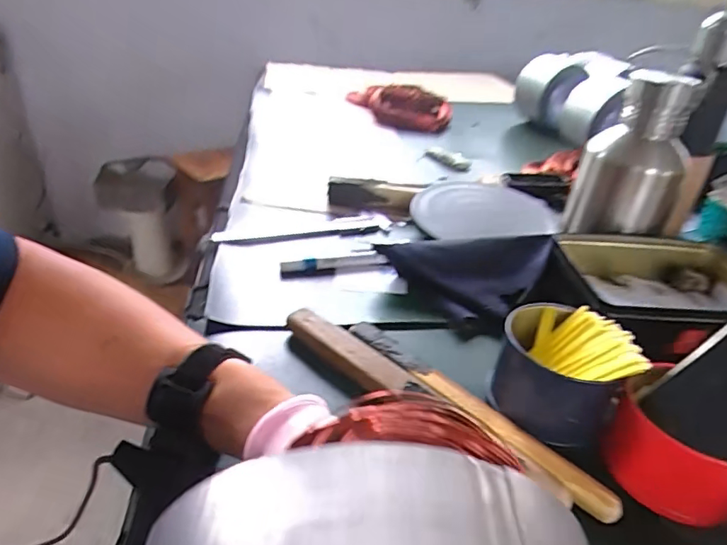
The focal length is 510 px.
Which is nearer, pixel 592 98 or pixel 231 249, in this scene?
pixel 231 249

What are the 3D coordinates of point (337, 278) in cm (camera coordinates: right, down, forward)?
(-2.9, 0.7, 59.5)

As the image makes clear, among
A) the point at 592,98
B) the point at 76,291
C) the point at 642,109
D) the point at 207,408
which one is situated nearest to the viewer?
the point at 207,408

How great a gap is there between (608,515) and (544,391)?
3.68 inches

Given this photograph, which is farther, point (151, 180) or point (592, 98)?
point (151, 180)

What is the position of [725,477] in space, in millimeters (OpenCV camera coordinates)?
(243, 137, 331)

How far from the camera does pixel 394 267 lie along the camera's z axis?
0.60m

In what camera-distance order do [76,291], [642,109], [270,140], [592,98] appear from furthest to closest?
1. [270,140]
2. [592,98]
3. [642,109]
4. [76,291]

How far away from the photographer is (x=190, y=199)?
1727 millimetres

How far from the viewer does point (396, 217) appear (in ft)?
2.50

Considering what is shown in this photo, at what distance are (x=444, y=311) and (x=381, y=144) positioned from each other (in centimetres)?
71.0

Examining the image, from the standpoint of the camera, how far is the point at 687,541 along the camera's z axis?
1.159 feet

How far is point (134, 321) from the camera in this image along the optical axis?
358mm

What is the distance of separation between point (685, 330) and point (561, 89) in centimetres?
83.3

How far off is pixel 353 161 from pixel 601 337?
942 millimetres

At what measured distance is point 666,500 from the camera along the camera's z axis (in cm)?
35.8

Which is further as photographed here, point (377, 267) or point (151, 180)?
point (151, 180)

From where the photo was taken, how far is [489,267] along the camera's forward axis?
577mm

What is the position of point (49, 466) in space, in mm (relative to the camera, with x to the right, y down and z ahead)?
(-788, 487, 1345)

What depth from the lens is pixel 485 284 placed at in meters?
0.57

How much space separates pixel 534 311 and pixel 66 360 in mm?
361

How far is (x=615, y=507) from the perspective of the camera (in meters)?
0.35

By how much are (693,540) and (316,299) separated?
40.2 centimetres
